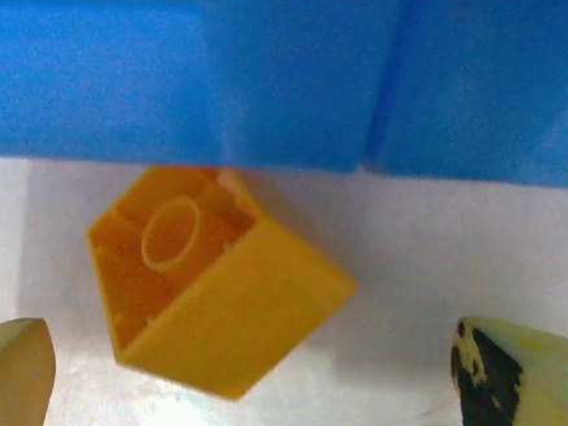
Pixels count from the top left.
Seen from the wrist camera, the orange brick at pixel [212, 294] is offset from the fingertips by 6 millimeters to the left.
